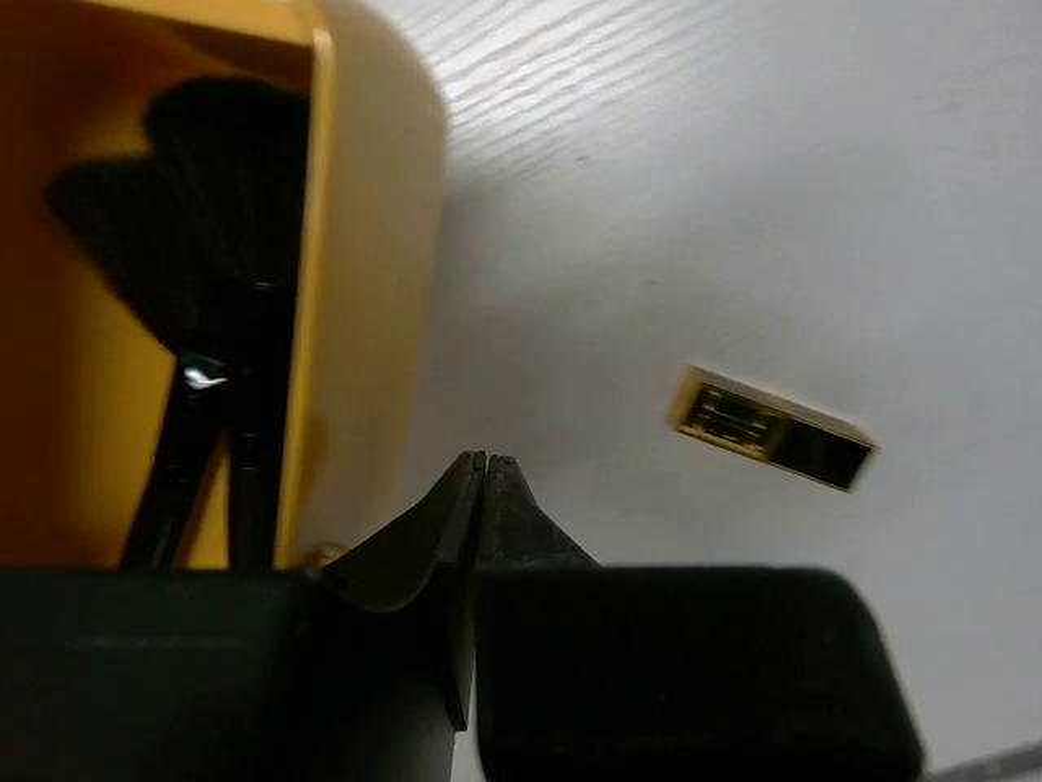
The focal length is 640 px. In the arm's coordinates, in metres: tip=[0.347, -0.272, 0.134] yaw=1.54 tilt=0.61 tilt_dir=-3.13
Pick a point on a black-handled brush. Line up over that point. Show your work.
Black-handled brush: at (118, 207)
Where the gripper would land: (507, 359)
Gap right in the picture: about -0.080 m
Gap up in the picture: about 0.059 m
Picture right, in the arm's axes = (cos(yaw), sin(yaw)) = (cos(1.54), sin(1.54)) = (0.031, 1.000)
Picture up, in the arm's axes = (-sin(yaw), cos(yaw)) = (-1.000, 0.031)
Move = gap right * picture right + gap up * picture up = -0.080 * (0.031, 1.000) + 0.059 * (-1.000, 0.031) = (-0.061, -0.078) m
New position = tip + move = (0.347, -0.272) + (-0.061, -0.078) = (0.286, -0.350) m
Distance to move = sqrt((-0.061)^2 + (-0.078)^2) = 0.099 m
Lined up before the move (within 0.02 m)? 0.099 >= 0.02, so no
